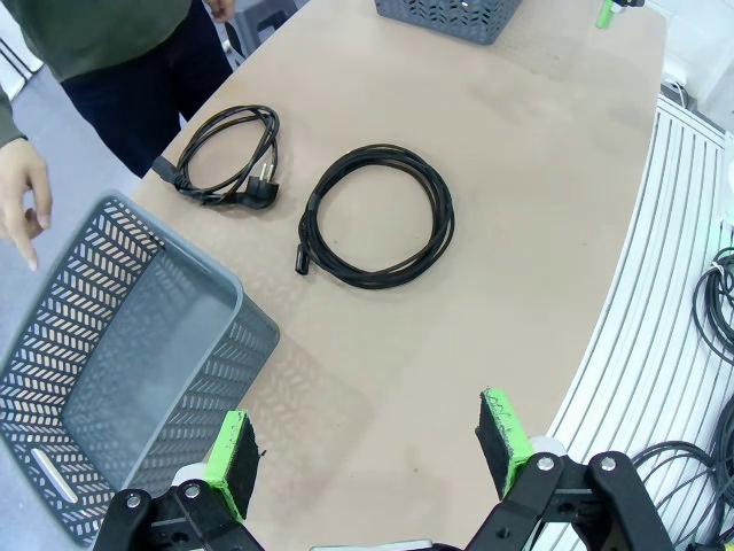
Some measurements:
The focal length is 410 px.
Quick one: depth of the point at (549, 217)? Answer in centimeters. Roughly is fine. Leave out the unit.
44

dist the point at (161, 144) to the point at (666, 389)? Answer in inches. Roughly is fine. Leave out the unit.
41

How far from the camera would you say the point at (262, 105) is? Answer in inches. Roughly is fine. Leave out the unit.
20

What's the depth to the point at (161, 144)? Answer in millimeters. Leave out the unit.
752

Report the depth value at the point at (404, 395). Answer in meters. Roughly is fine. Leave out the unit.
0.39

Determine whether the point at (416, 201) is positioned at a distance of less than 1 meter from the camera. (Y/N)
Y

